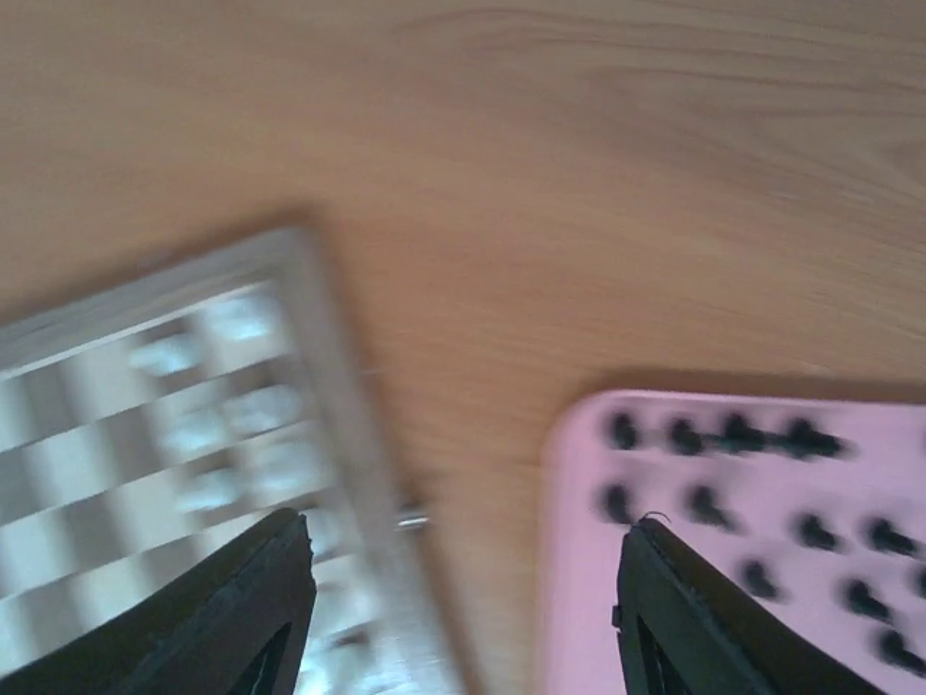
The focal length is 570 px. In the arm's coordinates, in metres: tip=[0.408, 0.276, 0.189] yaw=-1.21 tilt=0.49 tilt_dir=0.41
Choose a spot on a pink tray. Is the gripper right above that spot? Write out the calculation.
Pink tray: pixel (876, 478)
Spot straight below the gripper: (481, 434)
Error right in the picture ≈ 0.186 m
Error up in the picture ≈ -0.019 m
Picture right, in the arm's axes = (cos(yaw), sin(yaw)) = (cos(-1.21), sin(-1.21)) = (0.353, -0.936)
Picture up, in the arm's axes = (-sin(yaw), cos(yaw)) = (0.936, 0.353)
Move = error right × picture right + error up × picture up = 0.186 × (0.353, -0.936) + (-0.019) × (0.936, 0.353) = (0.048, -0.181) m
Goal = tip + move = (0.408, 0.276) + (0.048, -0.181) = (0.456, 0.095) m
Length of the move = √(0.048² + (-0.181)²) = 0.187 m
Lined up (within 0.02 m)? 0.187 ≥ 0.02, so no
